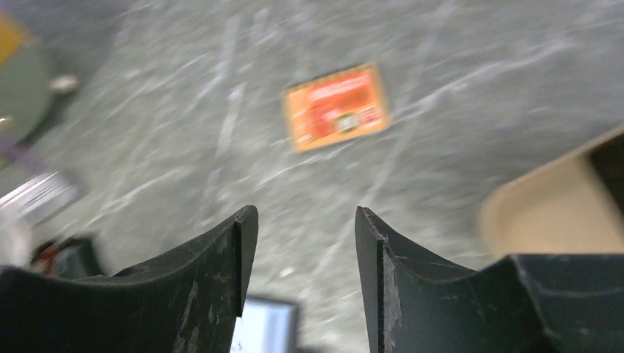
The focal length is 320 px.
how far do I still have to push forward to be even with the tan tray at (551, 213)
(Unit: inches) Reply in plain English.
3.0 inches from the fingertips.
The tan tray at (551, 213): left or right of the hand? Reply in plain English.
Right, no doubt.
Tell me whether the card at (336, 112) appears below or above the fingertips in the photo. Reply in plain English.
In the photo, the card at (336, 112) is above the fingertips.
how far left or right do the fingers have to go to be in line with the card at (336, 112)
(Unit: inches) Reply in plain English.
1.0 inches to the right.
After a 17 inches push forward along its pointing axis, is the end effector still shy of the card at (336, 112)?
no
